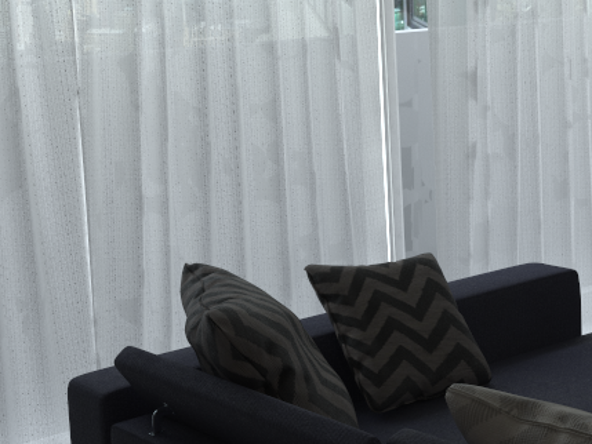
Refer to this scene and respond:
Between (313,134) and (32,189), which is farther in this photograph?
(313,134)

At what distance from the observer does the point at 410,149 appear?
4.34m

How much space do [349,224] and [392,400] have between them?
1036mm

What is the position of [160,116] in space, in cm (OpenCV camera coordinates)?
(-39, -30, 347)

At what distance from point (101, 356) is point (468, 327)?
1029 mm

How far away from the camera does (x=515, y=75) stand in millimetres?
4268

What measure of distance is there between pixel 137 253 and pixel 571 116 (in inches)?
72.5

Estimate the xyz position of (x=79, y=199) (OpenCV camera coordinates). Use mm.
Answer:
(-598, -64, 3346)

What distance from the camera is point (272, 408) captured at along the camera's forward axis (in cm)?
226

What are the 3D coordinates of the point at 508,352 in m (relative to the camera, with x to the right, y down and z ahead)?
(0.60, 0.37, 3.53)

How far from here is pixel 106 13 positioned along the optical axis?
3.37m

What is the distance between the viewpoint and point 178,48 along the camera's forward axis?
139 inches

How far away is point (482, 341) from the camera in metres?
3.46

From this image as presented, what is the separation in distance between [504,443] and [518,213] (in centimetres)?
249

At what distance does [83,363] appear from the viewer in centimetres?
342

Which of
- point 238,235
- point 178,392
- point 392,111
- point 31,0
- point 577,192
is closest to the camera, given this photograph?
point 178,392

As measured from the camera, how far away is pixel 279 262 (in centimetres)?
378

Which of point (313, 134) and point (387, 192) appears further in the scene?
point (387, 192)

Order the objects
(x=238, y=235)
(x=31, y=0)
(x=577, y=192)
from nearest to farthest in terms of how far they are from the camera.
(x=31, y=0)
(x=238, y=235)
(x=577, y=192)

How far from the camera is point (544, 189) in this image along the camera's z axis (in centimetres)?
452

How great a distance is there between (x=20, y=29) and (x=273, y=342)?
1274mm

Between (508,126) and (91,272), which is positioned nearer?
(91,272)

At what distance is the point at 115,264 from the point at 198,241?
0.87 ft
